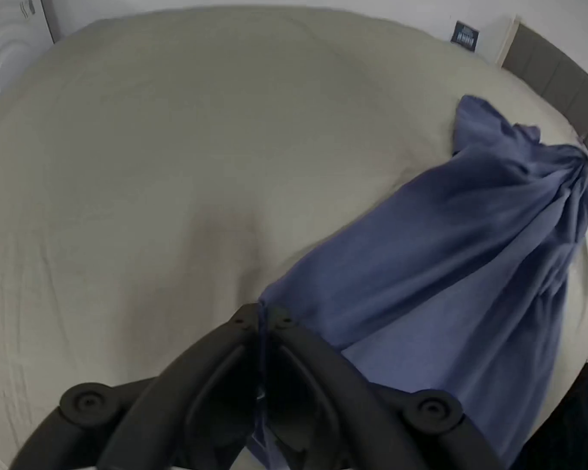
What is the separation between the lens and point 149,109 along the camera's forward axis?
0.666 ft

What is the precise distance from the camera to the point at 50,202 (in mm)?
138

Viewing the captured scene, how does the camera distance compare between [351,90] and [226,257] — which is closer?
[226,257]

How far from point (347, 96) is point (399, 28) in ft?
2.304

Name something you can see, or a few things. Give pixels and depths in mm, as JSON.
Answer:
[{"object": "shirt", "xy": [454, 254], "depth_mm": 162}]

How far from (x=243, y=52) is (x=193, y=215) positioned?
292mm

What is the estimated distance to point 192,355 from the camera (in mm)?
69

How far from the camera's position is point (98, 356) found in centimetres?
10.3

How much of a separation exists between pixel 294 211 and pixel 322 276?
0.167 ft

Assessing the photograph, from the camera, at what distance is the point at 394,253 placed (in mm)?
157

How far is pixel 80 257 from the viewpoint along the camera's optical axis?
0.415ft

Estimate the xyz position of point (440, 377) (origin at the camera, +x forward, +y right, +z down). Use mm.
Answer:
(124, 96, 94)

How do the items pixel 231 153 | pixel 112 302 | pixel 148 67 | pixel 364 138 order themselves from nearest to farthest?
pixel 112 302
pixel 231 153
pixel 364 138
pixel 148 67

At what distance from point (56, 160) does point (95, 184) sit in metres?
0.081

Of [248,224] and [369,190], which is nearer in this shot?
[248,224]

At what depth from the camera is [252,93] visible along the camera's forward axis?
23.2cm

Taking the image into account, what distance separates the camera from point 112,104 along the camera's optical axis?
7.99 inches

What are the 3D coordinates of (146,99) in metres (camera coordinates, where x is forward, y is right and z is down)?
(0.210, -0.164, -0.150)
